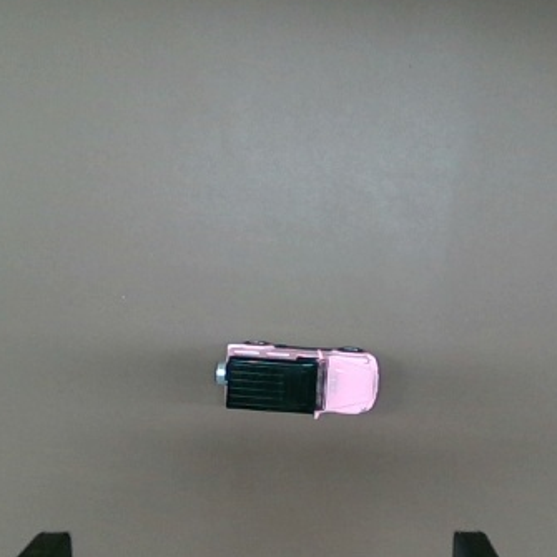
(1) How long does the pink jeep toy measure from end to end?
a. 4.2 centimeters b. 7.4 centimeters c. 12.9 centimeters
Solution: c.
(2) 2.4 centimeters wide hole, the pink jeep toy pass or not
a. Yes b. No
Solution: b.
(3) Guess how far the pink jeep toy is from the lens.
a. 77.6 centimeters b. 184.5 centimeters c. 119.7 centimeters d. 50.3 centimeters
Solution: d.
